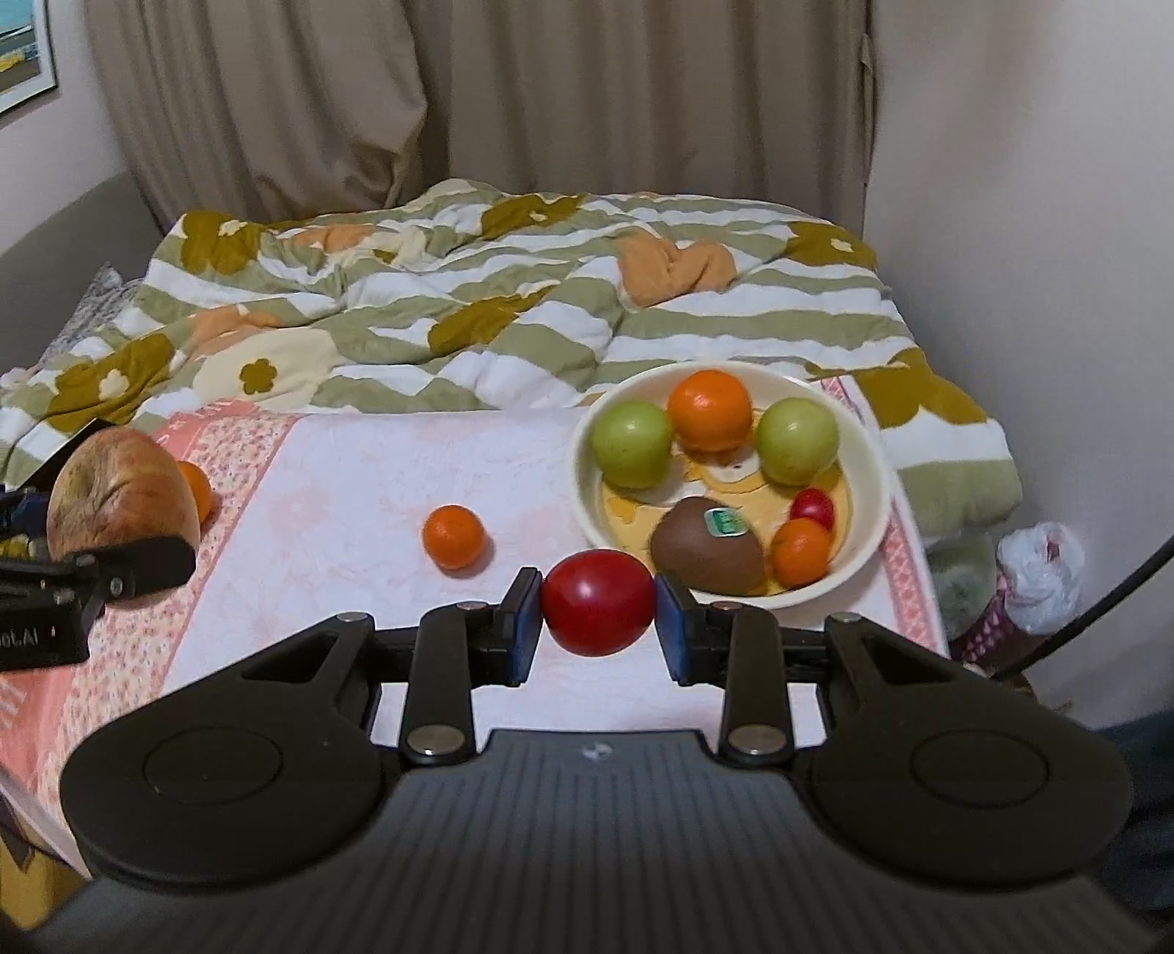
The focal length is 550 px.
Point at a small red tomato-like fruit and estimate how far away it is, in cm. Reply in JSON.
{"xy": [598, 602], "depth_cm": 12.7}
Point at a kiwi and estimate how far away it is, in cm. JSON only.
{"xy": [706, 547], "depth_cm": 26.8}
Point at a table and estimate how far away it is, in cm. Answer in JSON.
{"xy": [351, 469], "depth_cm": 38.1}
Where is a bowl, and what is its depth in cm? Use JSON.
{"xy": [877, 536], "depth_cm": 27.3}
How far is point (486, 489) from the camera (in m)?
0.36
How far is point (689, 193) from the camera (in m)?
1.35
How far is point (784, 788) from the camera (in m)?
0.05
